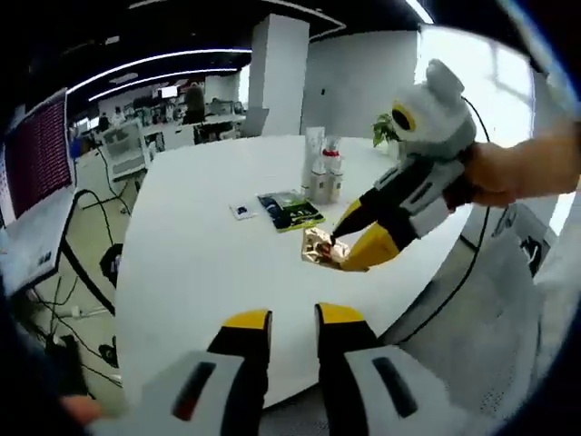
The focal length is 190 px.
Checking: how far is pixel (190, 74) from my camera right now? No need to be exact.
Close to 3550 millimetres.
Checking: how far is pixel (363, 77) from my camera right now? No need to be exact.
Close to 2258 millimetres.
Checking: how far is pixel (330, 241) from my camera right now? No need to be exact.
Close to 182 millimetres.
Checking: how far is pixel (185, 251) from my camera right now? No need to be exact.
Close to 307 millimetres.
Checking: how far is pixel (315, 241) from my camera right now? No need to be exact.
Close to 178 millimetres.
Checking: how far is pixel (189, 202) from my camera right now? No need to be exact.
Close to 442 millimetres.
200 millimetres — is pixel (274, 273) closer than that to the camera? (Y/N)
N.
